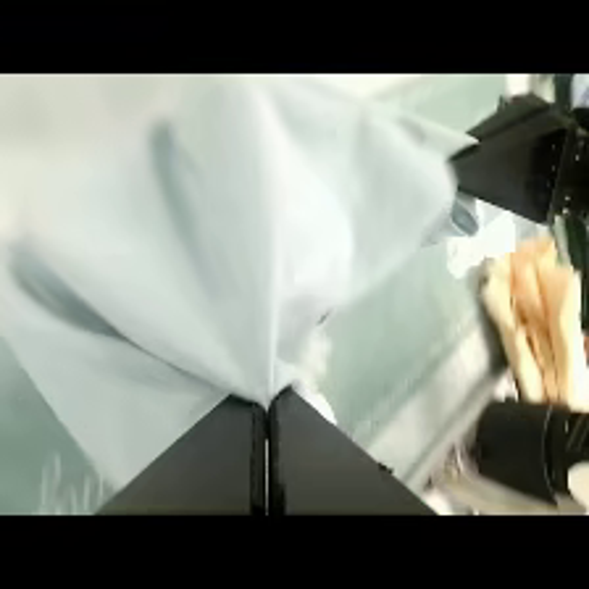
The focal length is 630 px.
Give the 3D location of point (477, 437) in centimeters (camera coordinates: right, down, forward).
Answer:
(21.2, 14.0, 66.1)

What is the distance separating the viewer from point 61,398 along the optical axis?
0.363m

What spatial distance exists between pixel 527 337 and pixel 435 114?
0.274 m

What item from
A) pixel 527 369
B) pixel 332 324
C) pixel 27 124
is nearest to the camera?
pixel 27 124

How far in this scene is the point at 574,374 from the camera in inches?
29.27

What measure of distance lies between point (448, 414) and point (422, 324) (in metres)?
0.102

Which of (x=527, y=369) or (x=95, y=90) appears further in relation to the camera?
(x=527, y=369)

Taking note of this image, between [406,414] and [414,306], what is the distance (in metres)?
0.106

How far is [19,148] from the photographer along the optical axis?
0.345 metres

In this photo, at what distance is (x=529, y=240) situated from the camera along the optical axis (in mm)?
814

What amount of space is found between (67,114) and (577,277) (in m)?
0.600

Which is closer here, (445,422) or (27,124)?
(27,124)

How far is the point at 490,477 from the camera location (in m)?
0.639

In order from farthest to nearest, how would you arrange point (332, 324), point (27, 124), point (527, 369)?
point (527, 369) > point (332, 324) > point (27, 124)

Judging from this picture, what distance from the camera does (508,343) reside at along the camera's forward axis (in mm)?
723

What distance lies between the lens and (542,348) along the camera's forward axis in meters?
0.736

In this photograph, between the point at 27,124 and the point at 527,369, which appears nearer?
the point at 27,124

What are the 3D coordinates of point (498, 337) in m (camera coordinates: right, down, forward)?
(0.263, 0.039, 0.743)

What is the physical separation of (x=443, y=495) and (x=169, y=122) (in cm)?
44.6

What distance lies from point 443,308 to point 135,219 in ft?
1.258

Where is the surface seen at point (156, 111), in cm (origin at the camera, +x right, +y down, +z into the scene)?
(-7.6, -12.4, 40.5)

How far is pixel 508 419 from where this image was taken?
2.131ft

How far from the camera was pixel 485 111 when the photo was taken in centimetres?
74.9
